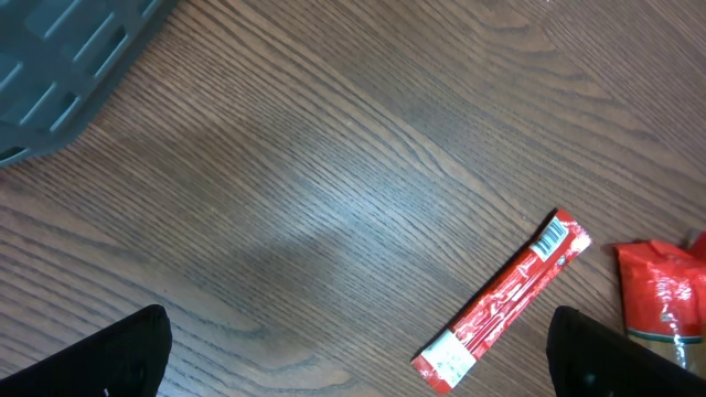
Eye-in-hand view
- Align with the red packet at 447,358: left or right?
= right
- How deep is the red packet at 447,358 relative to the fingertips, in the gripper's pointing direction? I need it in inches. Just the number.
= 4
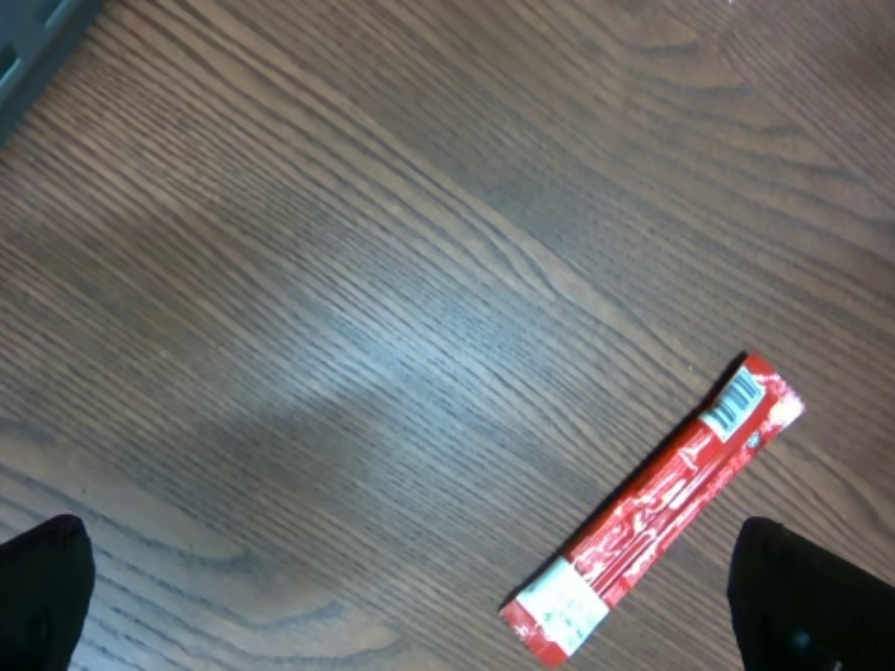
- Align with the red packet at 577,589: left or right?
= right
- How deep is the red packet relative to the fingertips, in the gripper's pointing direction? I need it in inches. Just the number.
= 4
